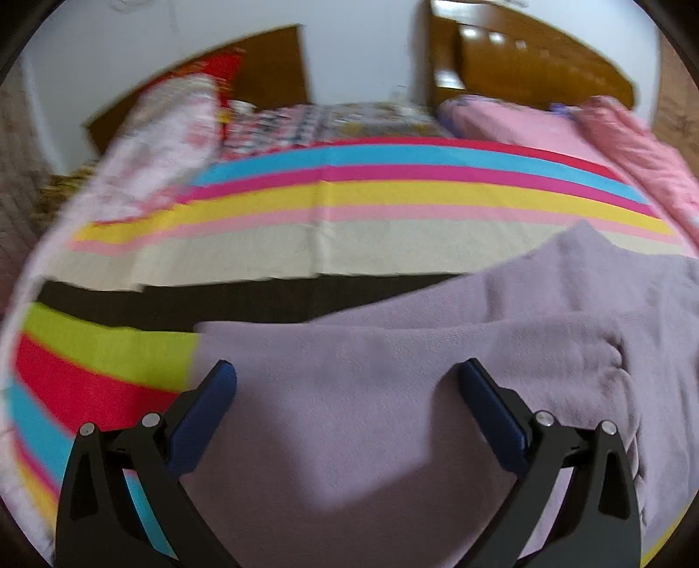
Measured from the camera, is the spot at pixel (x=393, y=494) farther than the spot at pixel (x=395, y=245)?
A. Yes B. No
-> B
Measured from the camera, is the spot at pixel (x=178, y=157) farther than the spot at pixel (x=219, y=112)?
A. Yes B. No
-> B
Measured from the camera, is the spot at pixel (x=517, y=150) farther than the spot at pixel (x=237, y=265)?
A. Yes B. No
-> A
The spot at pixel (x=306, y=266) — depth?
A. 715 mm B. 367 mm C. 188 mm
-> C
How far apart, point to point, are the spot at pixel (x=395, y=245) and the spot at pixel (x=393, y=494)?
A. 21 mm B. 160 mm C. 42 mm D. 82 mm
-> B
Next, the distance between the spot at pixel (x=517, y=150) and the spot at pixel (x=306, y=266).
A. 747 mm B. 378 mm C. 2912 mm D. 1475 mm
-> B
